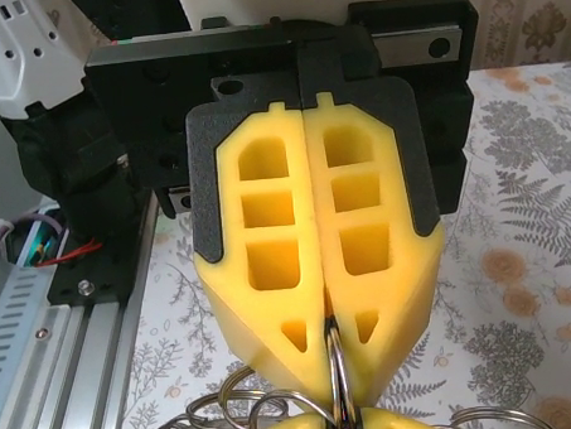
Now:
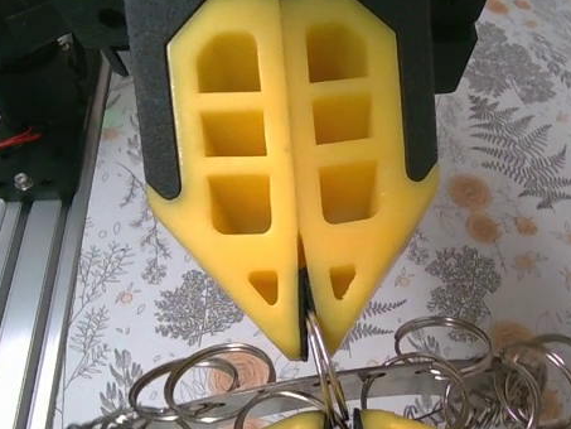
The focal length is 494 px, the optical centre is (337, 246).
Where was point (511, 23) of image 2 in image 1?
[533, 99]
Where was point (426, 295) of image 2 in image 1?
[466, 374]
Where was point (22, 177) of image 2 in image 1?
[84, 283]
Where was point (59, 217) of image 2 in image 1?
[116, 318]
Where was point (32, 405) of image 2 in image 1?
out of view
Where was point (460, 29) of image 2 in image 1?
moved
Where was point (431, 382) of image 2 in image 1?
out of view
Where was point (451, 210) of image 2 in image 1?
[487, 285]
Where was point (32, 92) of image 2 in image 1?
[94, 208]
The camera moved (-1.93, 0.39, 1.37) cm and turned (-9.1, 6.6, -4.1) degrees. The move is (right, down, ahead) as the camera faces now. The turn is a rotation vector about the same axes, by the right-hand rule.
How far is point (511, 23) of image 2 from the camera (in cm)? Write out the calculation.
Match in image 1: (533, 99)
Lens distortion: small
With the camera's turn undone = (533, 99) rotated by (9.1, -6.6, 4.1) degrees = (492, 30)
Disparity in x = 492 − 511 = -19 px
Pixels from centre = 492 − 337 = 155 px
Depth = (focal length × move right − pixels from centre × move ahead) / disparity = (494 × (-1.93) − 155 × 1.37) / (-19) = (-953.42 − 212.35) / (-19) = -1165.77 / (-19) = 61.4 cm
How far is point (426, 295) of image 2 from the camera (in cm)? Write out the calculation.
Match in image 1: (466, 374)
Lens distortion: small
With the camera's turn undone = (466, 374) rotated by (9.1, -6.6, 4.1) degrees = (398, 297)
Disparity in x = 398 − 426 = -28 px
Pixels from centre = 398 − 337 = 61 px
Depth = (focal length × move right − pixels from centre × move ahead) / disparity = (494 × (-1.93) − 61 × 1.37) / (-28) = (-953.42 − 83.57) / (-28) = -1036.99 / (-28) = 37.0 cm
